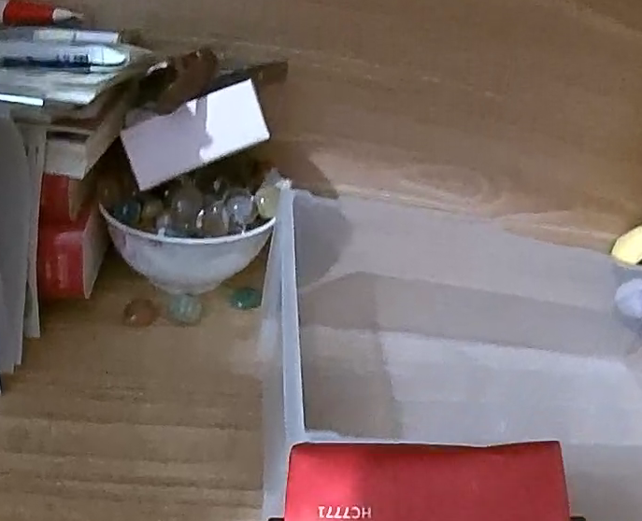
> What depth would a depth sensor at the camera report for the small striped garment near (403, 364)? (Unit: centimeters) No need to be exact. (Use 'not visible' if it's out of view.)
not visible
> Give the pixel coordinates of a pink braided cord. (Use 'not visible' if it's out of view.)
not visible
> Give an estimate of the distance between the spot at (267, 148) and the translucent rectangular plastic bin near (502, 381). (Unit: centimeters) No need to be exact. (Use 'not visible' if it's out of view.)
My estimate is 21 cm.
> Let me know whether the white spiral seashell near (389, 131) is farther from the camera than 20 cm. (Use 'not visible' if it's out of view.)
not visible
